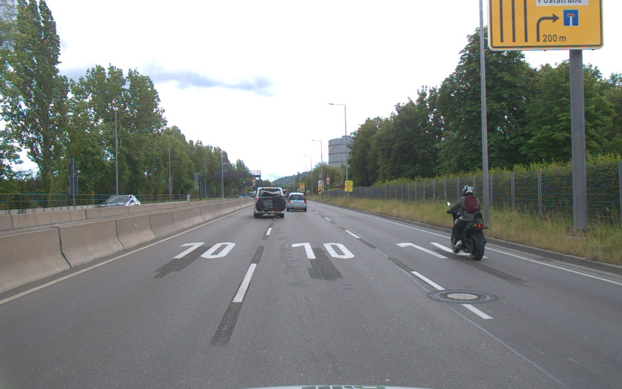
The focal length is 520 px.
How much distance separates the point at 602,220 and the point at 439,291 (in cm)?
905

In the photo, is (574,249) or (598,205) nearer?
(574,249)

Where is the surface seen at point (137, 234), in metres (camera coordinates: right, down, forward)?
(-5.15, 1.14, 15.65)

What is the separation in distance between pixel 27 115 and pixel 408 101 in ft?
149

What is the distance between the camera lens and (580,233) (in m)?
13.6

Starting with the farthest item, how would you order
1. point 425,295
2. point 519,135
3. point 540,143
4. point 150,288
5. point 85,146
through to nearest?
point 85,146 → point 519,135 → point 540,143 → point 150,288 → point 425,295

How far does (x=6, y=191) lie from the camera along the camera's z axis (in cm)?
4402

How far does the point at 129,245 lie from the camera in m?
14.3

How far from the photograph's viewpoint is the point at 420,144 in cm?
6511

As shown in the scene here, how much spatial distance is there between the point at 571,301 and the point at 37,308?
288 inches

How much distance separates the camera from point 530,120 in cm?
4146

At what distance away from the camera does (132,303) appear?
24.2 ft

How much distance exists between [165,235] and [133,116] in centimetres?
6450

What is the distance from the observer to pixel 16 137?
147 ft

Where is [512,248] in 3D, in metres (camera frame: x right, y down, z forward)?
(5.64, 1.43, 14.64)

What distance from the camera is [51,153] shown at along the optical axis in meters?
50.5

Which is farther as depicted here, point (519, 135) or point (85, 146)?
point (85, 146)

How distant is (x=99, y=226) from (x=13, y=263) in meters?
3.98

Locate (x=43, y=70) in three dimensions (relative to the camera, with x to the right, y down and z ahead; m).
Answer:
(-24.97, -11.04, 49.11)

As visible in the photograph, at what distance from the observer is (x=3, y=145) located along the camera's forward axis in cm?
4416

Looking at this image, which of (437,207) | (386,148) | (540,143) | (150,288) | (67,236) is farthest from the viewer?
(386,148)

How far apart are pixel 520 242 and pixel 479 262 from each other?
3689 millimetres

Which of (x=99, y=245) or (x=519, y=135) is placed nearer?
(x=99, y=245)
